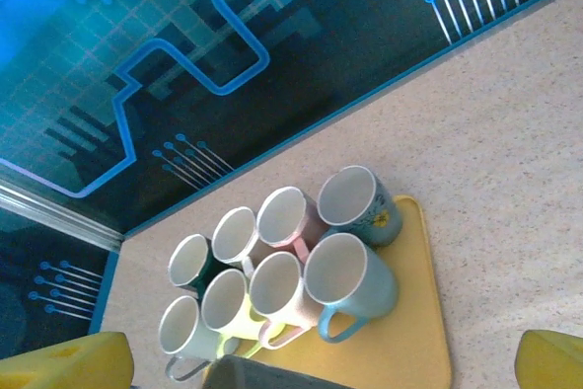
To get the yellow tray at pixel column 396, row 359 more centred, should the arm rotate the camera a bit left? no
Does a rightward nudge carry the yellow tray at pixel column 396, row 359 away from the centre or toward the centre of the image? away from the centre
